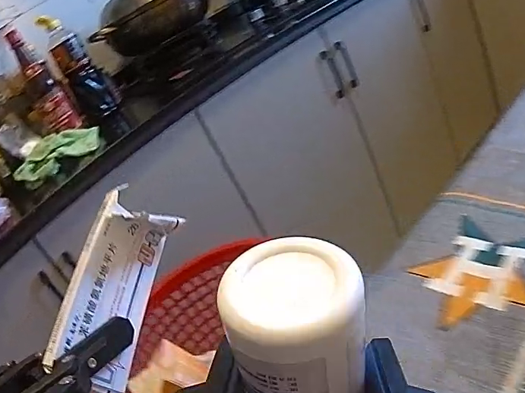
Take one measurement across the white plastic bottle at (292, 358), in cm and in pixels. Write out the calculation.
Actual size ≈ 2.6 cm
Endpoints: (234, 362), (365, 355)
Size in pixels = √((365 - 234)² + (362 - 355)²) = 131 px
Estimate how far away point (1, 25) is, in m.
0.984
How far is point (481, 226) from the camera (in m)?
0.343
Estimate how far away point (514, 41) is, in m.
1.439
